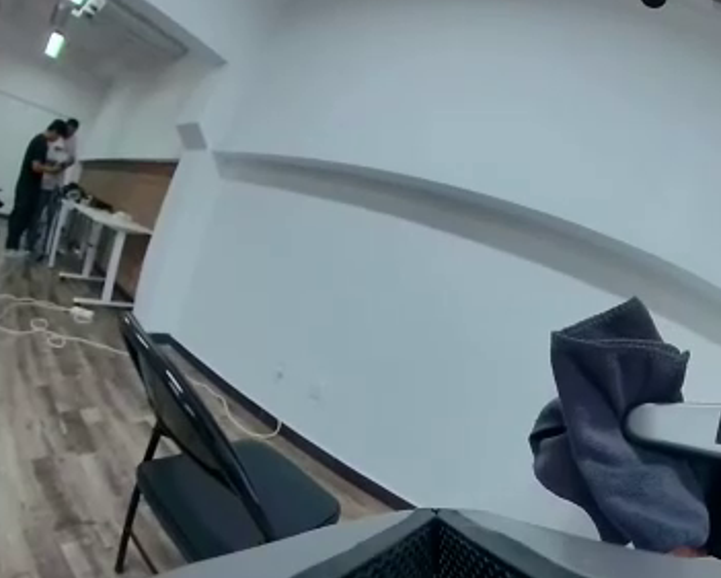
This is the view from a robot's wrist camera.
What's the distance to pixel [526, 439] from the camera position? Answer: about 103.5 cm
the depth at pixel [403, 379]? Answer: about 137.3 cm
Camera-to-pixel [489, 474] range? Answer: about 107.9 cm
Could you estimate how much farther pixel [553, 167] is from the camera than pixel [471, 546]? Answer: about 102.2 cm
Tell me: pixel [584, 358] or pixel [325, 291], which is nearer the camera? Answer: pixel [584, 358]
